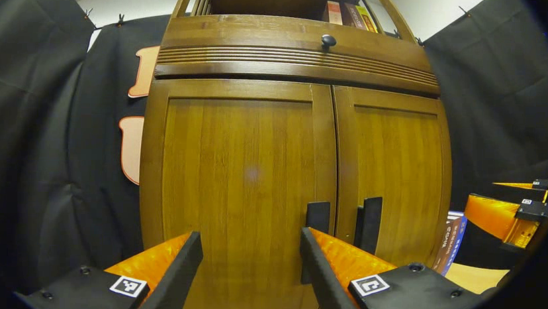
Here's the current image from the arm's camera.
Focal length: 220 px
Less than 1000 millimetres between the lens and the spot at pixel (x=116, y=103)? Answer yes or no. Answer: yes
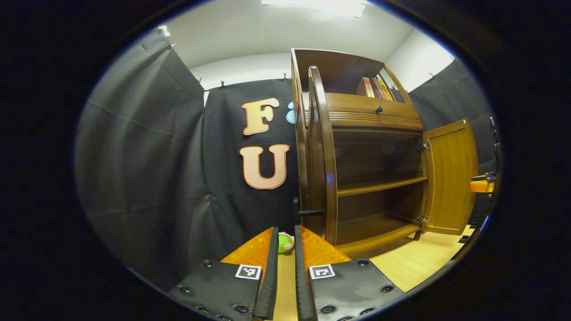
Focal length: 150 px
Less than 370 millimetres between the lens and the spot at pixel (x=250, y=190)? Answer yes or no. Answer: no
